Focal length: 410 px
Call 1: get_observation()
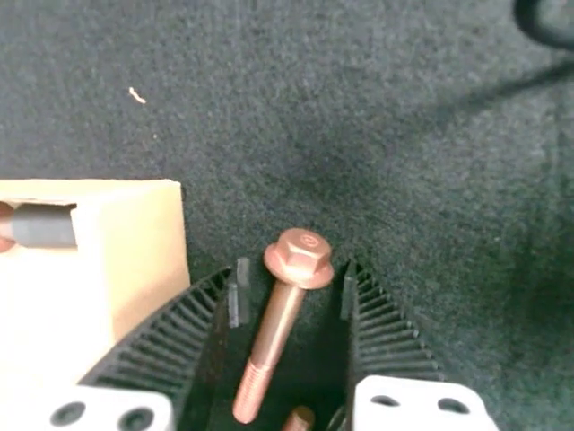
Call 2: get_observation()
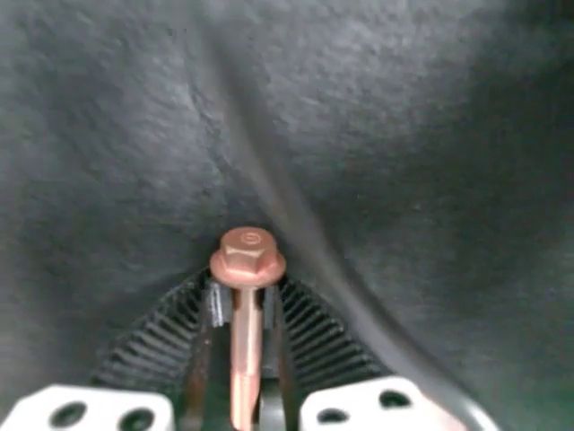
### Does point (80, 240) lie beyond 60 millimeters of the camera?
Yes.

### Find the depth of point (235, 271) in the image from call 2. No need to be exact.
111 millimeters.

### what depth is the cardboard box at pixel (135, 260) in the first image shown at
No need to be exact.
120 millimeters.

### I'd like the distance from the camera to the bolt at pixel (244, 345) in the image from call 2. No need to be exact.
125 millimeters.

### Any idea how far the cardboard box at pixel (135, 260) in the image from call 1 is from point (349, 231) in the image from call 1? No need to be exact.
64 millimeters.

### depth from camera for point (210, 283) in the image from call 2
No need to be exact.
112 millimeters.

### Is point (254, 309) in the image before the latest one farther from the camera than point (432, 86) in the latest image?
Yes.

